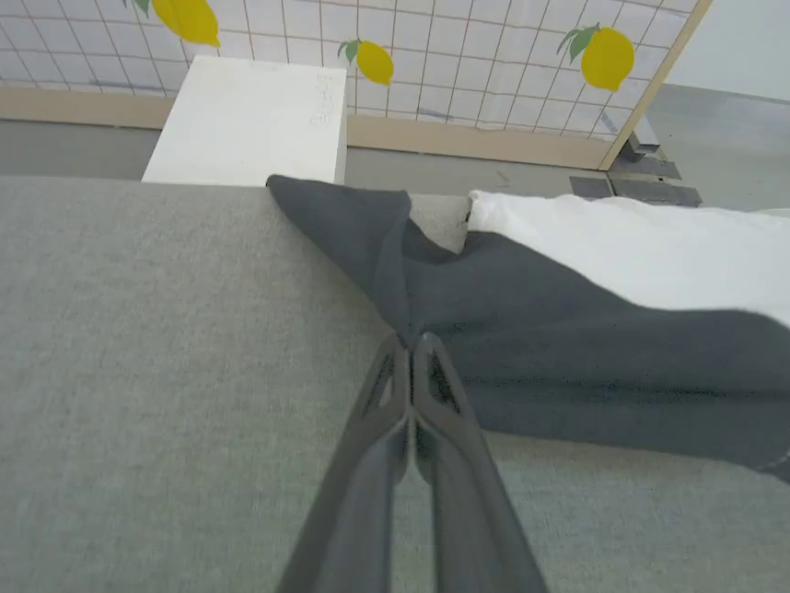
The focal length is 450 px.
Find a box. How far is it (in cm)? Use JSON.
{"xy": [248, 121], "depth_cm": 57.3}
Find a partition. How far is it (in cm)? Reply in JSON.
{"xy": [451, 64], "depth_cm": 63.3}
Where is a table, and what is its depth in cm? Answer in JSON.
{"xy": [36, 386], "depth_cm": 17.5}
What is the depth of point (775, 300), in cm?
23.1
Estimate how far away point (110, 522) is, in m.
0.154
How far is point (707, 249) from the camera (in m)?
0.252
